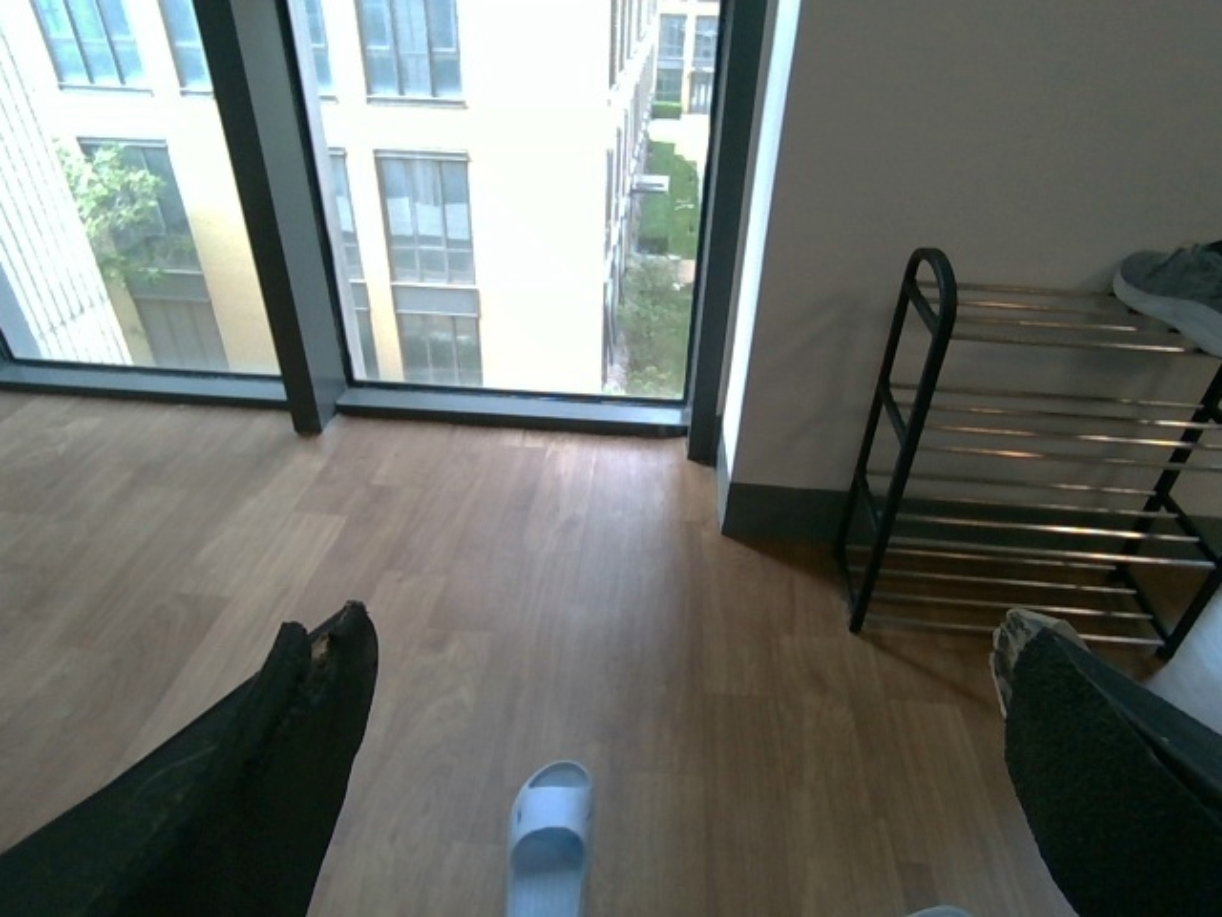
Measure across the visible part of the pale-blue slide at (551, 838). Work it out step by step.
True span ≈ 7.5 cm
Opposite edges: (508, 837), (588, 840)
Span in the image = √((588 − 508)² + (840 − 837)²) = 80 px
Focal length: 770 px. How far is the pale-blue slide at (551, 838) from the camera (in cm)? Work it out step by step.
Distance from the camera = focal length × true span / span in the image = 770 × 7.5 / 80 = 72.2 cm
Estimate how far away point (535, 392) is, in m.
1.640
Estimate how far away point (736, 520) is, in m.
1.208
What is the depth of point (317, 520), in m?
1.253
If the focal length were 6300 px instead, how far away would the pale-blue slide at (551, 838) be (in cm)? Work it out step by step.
Distance from the camera = focal length × true span / span in the image = 6300 × 7.5 / 80 = 590.6 cm
